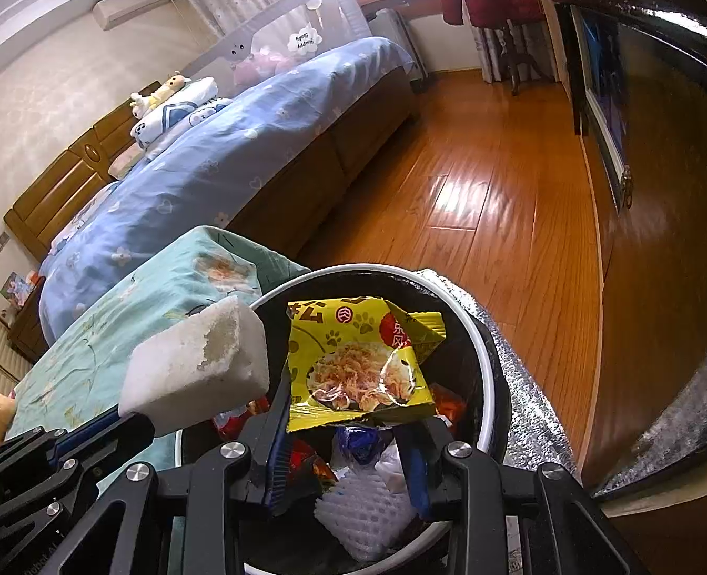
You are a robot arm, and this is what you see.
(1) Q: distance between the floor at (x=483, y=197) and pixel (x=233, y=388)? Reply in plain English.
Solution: Roughly 996 millimeters in a straight line.
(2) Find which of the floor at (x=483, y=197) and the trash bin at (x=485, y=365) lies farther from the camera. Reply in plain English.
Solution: It's the floor.
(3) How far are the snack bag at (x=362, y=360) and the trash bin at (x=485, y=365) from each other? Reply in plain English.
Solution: It comes to 76 millimeters.
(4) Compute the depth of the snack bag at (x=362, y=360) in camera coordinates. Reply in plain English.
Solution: About 91 millimeters.
